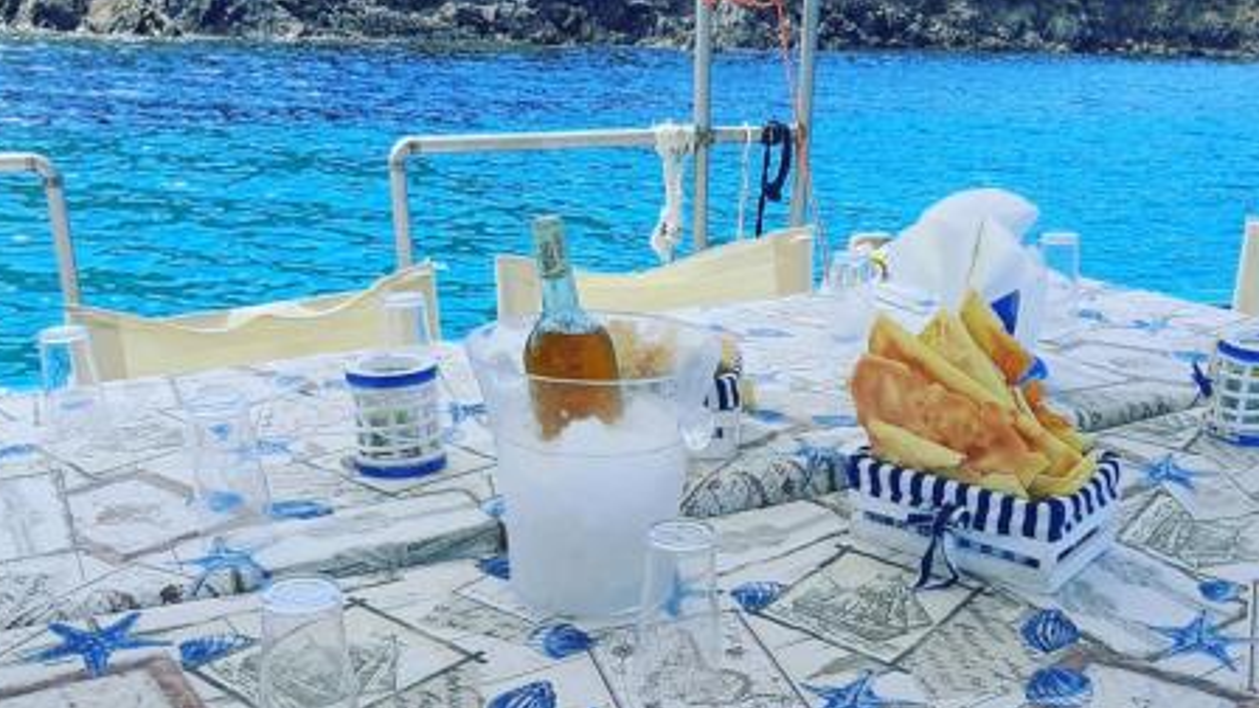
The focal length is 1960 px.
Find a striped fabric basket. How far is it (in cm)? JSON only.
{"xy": [982, 523], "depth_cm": 155.2}
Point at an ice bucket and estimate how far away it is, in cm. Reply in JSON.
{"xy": [594, 459], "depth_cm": 146.4}
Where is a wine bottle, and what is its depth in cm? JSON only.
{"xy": [566, 344], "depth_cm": 153.3}
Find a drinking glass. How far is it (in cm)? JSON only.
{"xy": [678, 613], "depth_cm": 139.3}
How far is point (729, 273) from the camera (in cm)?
290.8
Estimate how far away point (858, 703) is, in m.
1.385
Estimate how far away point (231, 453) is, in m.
1.700
